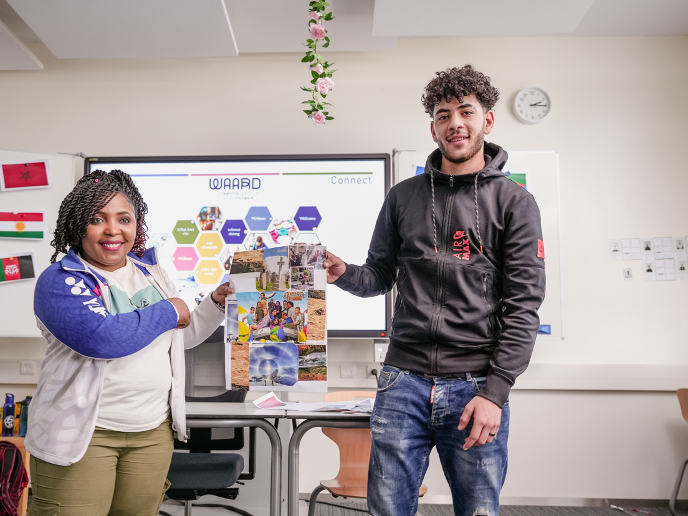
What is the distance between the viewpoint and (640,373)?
3.57m

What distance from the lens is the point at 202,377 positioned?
8.88ft

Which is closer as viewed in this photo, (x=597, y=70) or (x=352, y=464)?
(x=352, y=464)

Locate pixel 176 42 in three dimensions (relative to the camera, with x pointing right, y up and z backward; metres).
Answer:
(-0.99, 1.27, -3.29)

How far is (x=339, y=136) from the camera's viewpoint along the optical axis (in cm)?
372

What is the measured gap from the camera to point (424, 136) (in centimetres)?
375

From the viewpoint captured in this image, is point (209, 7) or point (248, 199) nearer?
point (209, 7)

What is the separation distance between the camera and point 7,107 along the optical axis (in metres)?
3.71

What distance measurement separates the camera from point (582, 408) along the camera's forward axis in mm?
3577

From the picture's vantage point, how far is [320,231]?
138 inches

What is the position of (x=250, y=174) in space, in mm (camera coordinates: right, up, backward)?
(-591, 526, -3536)

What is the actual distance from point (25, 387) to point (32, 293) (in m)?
0.62

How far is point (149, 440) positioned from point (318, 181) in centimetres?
235

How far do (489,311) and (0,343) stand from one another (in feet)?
10.9

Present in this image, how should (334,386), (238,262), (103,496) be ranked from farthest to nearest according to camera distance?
(334,386) → (238,262) → (103,496)

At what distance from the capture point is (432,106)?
64.9 inches

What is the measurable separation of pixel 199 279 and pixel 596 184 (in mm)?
2611

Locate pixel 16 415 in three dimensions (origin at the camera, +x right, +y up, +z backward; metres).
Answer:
(-1.97, -0.95, -3.24)

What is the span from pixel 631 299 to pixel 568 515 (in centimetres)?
137

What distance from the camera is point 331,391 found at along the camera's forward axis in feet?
11.5

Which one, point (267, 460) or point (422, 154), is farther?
point (422, 154)

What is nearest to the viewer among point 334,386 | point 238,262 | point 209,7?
point 238,262

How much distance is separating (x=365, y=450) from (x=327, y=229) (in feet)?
4.77
